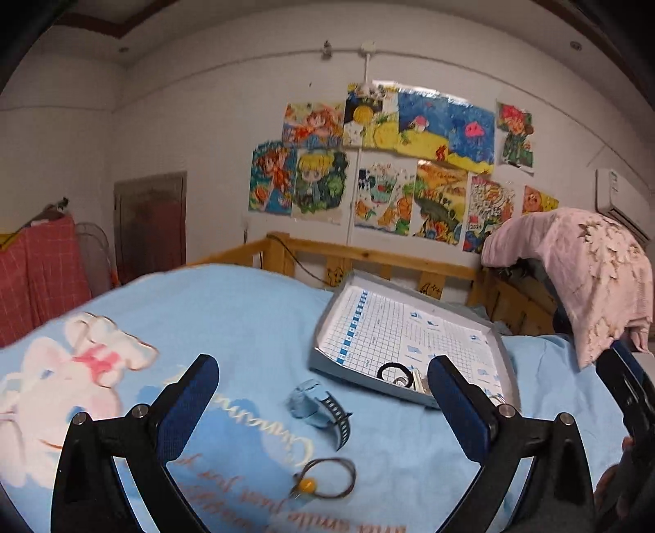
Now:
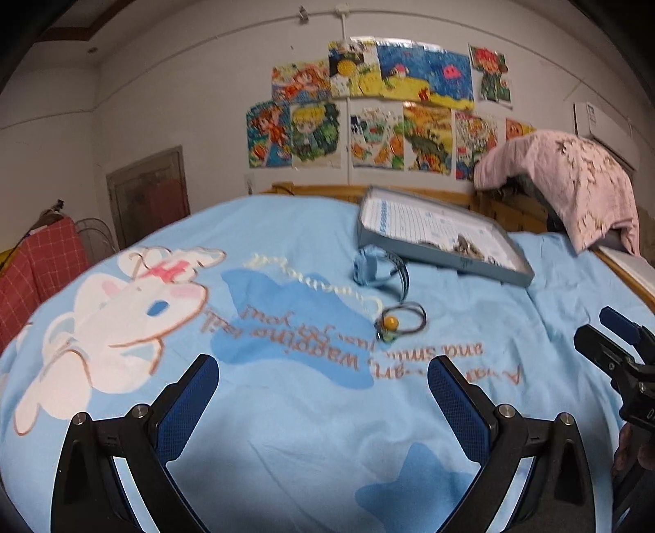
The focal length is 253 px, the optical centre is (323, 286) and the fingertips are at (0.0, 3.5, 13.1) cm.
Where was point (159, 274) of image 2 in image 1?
[90, 363]
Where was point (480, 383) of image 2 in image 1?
out of view
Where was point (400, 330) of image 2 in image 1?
[318, 493]
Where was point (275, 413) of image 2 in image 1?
out of view
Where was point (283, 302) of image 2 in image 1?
[195, 438]
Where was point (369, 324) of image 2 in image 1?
[286, 477]
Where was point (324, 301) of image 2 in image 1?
[242, 442]
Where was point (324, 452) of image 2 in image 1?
out of view
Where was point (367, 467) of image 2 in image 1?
out of view
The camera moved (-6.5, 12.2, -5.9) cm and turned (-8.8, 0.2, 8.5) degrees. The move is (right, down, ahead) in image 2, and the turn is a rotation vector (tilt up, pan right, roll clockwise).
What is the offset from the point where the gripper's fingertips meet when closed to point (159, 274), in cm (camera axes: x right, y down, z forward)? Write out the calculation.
In image 1: (90, 363)
Lens distortion: too large to triangulate
Estimated depth ≈ 27.7 cm
Right of the camera ≈ -21.4 cm
Down from the camera ≈ -1.6 cm
From the fingertips = (right, down, depth) - fingertips = (-21.4, -1.6, 27.7) - (0.0, 3.5, 13.1) = (-21.4, -5.1, 14.6) cm
Between the fingers? no
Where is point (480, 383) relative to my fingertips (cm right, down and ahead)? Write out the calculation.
In image 1: out of view, so can't triangulate
Estimated depth ≈ 18.9 cm
Right of the camera ≈ 14.5 cm
Down from the camera ≈ 9.0 cm
From the fingertips = (right, down, depth) - fingertips = (14.5, 9.0, 18.9) - (0.0, 3.5, 13.1) = (14.5, 5.5, 5.8) cm
Between the fingers? no
